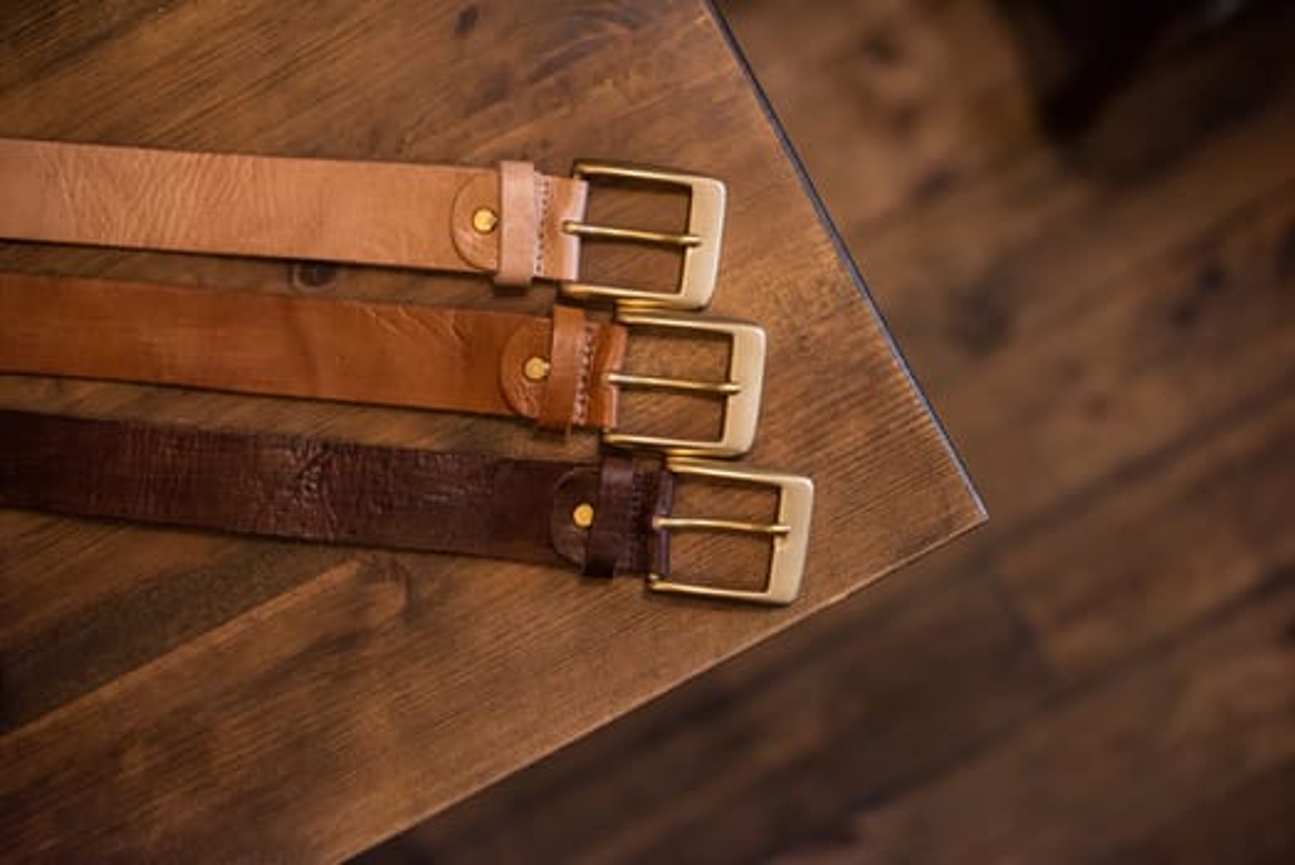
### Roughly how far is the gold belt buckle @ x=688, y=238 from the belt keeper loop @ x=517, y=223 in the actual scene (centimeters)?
5.3 cm

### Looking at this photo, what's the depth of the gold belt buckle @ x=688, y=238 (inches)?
22.1 in

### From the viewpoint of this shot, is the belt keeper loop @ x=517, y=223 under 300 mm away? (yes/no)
no

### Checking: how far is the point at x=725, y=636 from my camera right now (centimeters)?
57.4 cm

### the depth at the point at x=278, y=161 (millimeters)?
571 mm

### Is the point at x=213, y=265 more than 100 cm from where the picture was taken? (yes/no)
no

